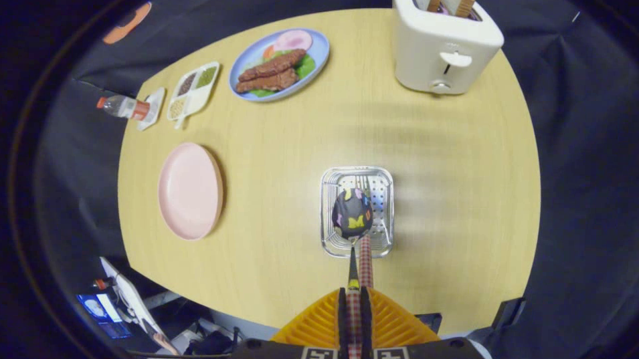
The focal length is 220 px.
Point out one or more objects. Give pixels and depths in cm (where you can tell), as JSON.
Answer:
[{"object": "divided condiment dish", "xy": [193, 88], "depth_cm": 42.0}, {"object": "small bottle", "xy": [122, 106]}, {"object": "spoon", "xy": [352, 214]}, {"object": "fork", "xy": [364, 185]}, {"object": "white toaster", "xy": [443, 45], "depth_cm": 16.4}, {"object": "pink plate", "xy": [189, 190], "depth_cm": 40.7}]

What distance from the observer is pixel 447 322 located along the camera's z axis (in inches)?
9.87

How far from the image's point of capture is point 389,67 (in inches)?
12.75

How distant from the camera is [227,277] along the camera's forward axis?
369 mm

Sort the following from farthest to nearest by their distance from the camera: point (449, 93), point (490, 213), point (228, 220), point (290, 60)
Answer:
point (228, 220) → point (290, 60) → point (449, 93) → point (490, 213)

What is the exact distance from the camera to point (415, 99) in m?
0.308

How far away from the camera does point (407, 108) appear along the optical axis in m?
0.311

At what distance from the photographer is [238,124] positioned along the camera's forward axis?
1.276 ft

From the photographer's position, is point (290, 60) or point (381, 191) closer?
point (381, 191)

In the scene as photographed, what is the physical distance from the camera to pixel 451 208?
279mm

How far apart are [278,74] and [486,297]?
59.3 cm

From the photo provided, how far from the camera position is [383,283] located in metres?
0.293

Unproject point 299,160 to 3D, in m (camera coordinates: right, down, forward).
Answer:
(-0.033, -0.036, 0.348)

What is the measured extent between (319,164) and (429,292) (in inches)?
11.94

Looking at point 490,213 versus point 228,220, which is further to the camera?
point 228,220

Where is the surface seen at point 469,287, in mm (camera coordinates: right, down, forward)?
(245, 207, 251)

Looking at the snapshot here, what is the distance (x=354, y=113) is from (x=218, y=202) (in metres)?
0.290

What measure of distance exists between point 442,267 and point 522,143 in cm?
29.6
